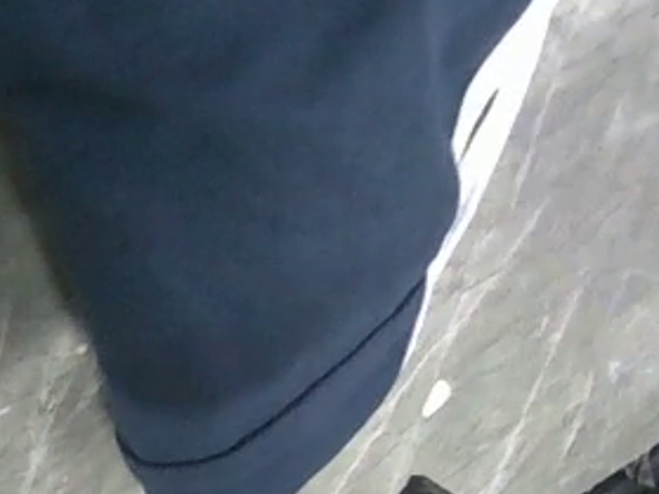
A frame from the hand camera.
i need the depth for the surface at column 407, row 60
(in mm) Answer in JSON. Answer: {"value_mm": 162}
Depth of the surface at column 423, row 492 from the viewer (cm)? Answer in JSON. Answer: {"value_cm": 13.4}
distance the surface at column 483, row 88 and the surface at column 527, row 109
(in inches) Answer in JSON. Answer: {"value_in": 0.8}
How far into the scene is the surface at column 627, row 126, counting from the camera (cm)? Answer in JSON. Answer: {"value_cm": 27.7}
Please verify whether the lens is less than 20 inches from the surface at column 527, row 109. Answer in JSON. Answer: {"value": true}
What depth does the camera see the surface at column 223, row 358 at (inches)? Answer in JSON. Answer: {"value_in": 6.3}
